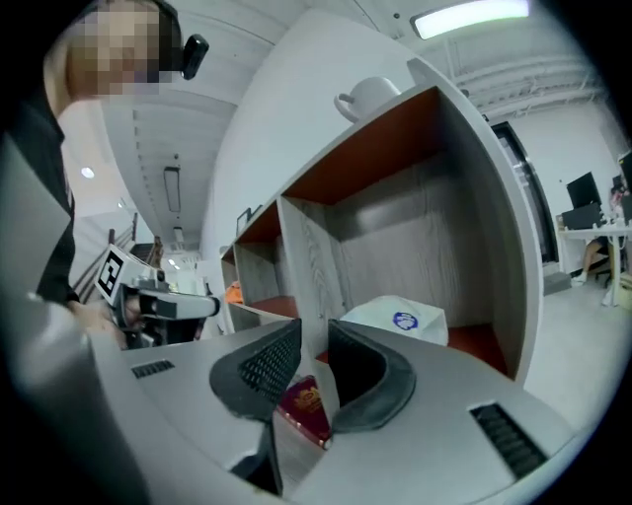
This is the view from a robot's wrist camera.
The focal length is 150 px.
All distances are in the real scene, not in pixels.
(1) If I drew a straight line from pixel <198, 193> to pixel <277, 124>, how long would it be?
Solution: 278 cm
(2) If I drew a straight line from pixel <215, 223> to pixel <212, 209>, how long would it be?
Solution: 34 cm
(3) If I drew a straight line from pixel <229, 161> to pixel <346, 171>, how long would it be?
Solution: 126 cm
(4) Depth check: which is nearer the camera, pixel <215, 223> or pixel <277, 124>?
Solution: Pixel <277, 124>
(5) Where along the depth axis is pixel <346, 171>, counting from the camera?
Solution: 20 cm
(6) Estimate how far from the lens pixel <203, 269> is.
Solution: 134 cm
